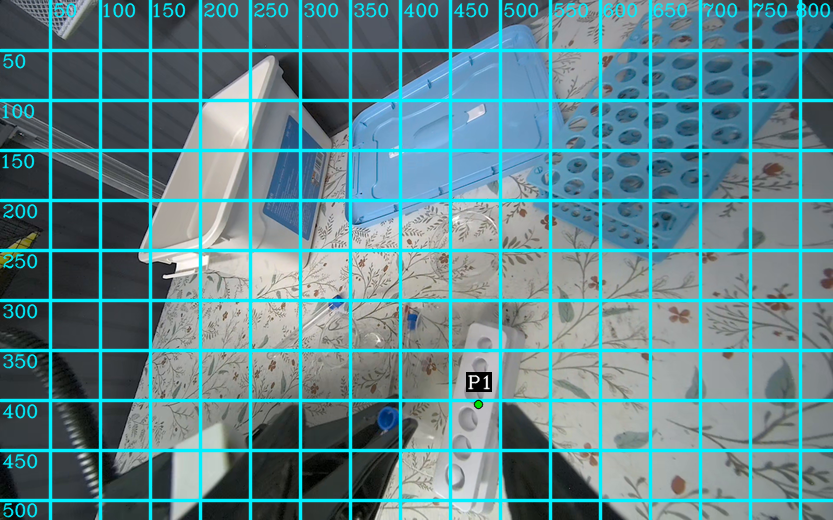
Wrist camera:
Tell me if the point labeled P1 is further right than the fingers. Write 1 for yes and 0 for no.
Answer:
1
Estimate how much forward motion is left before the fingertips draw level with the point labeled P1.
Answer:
0.111 metres
